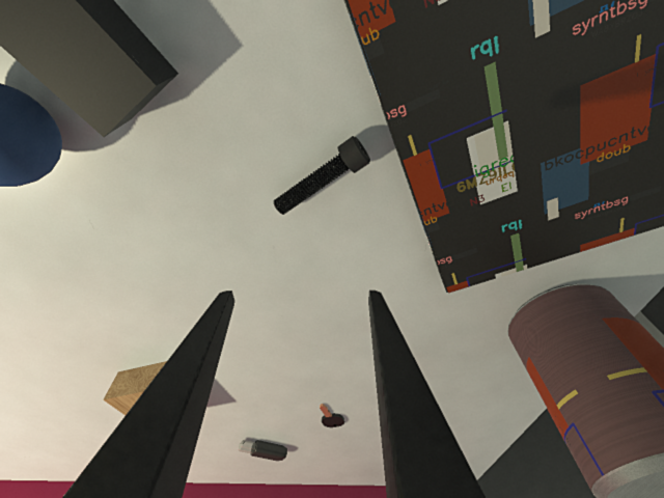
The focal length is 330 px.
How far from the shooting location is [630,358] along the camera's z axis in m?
0.180

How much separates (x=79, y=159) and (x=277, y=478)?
440mm

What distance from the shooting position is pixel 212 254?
20.9 centimetres

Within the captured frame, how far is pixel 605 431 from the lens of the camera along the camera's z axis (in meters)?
0.168

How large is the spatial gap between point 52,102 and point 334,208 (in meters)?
0.142

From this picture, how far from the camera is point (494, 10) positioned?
0.415 ft

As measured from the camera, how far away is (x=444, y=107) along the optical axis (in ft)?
0.484

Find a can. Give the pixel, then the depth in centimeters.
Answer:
(598, 385), 17.9 centimeters

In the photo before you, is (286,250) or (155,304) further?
(155,304)

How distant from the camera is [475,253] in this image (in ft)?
0.651

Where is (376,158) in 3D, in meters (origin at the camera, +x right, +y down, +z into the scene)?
(0.023, -0.047, 0.173)

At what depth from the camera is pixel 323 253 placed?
21.0 cm

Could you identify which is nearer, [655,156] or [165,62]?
[165,62]

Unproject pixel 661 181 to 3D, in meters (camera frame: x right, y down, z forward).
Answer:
(0.169, -0.035, 0.172)

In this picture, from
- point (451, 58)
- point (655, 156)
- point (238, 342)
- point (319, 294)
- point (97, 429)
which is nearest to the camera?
point (451, 58)

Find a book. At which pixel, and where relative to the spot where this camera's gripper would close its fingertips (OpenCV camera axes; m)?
(521,123), offset (0.096, -0.071, 0.055)

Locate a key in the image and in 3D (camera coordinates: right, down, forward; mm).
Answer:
[331, 417], at (-1, 168, 332)

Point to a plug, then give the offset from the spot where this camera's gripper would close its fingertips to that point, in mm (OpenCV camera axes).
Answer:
(264, 449), offset (-64, 203, 262)

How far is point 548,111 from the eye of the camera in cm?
14.9

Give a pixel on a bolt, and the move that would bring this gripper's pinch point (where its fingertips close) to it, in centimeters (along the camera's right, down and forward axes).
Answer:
(325, 174), offset (0.6, -5.0, 6.8)

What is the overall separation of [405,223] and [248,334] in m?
0.147

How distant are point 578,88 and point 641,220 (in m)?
0.095
